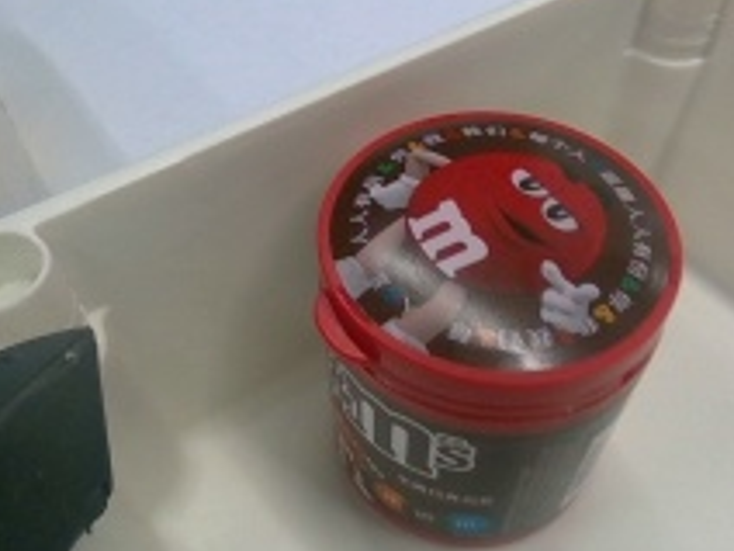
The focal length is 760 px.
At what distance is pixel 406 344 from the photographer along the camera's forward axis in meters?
0.118

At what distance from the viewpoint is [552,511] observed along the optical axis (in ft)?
0.532

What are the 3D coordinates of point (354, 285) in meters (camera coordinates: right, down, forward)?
(-0.002, 0.002, 0.125)

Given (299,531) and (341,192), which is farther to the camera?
(299,531)

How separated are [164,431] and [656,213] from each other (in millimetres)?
118

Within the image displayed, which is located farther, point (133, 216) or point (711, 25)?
point (711, 25)

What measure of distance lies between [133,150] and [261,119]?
13.1 centimetres

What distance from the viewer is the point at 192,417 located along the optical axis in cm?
18.2

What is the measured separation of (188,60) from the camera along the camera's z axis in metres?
0.291

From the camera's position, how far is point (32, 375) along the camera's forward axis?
0.237 ft

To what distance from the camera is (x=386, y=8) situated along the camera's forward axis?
0.315 metres

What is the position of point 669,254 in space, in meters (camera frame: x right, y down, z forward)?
(0.052, -0.003, 0.128)

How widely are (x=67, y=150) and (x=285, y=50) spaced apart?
91mm

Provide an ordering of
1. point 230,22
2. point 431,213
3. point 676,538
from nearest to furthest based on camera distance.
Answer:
point 431,213, point 676,538, point 230,22

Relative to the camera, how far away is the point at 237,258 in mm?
159

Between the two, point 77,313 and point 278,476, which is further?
point 278,476

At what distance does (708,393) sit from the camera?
19.5 centimetres

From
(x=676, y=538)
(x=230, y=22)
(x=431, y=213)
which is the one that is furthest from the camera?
(x=230, y=22)

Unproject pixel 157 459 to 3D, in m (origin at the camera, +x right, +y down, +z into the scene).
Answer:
(-0.049, 0.043, 0.175)

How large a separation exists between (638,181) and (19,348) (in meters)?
0.109

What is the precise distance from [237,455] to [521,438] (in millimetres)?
84

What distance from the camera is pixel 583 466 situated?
14.7 centimetres

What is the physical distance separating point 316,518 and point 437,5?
22.5 cm
